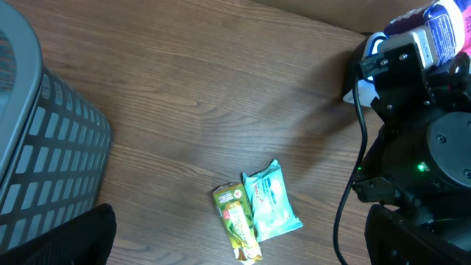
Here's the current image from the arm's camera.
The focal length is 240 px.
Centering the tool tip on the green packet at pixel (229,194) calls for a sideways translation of 1.2 cm to the left.
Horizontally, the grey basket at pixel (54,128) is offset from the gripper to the left.
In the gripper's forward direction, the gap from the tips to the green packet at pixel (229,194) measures 25.5 cm.
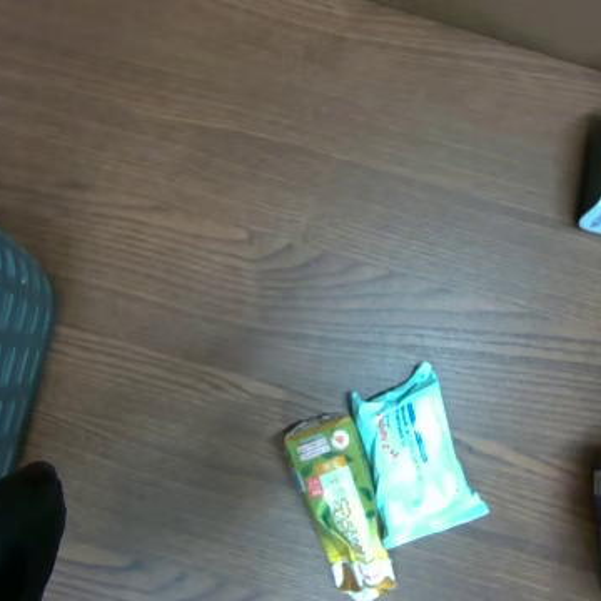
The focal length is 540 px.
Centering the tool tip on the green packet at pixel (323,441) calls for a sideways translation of 1.2 cm to the left.
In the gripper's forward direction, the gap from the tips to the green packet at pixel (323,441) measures 25.6 cm.
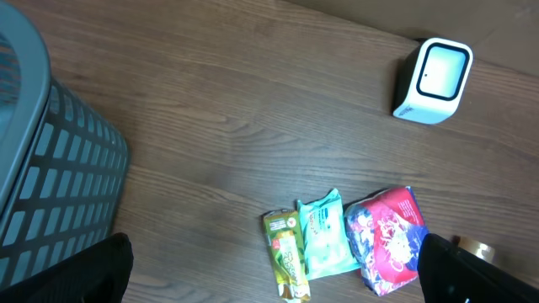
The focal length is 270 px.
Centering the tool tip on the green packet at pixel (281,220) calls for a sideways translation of 1.7 cm to the right.
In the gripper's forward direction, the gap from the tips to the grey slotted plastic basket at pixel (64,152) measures 15.3 cm.
